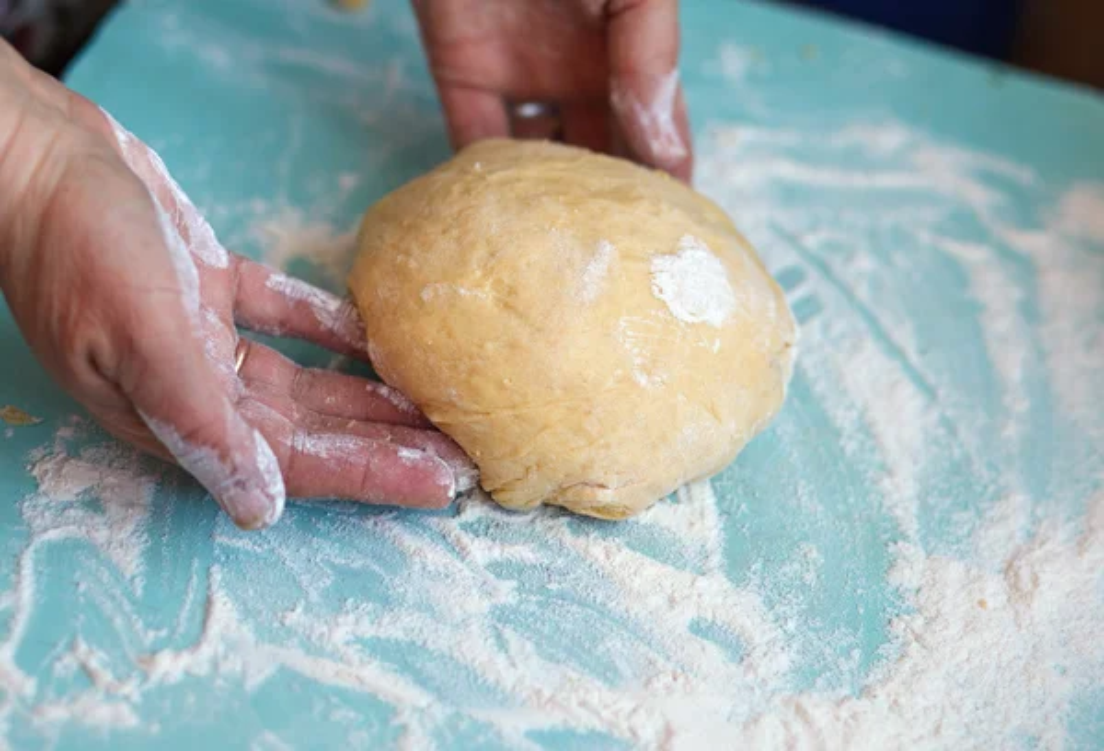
In reality, the pale yellow dough @ (571,324) is 16.0 cm wide.
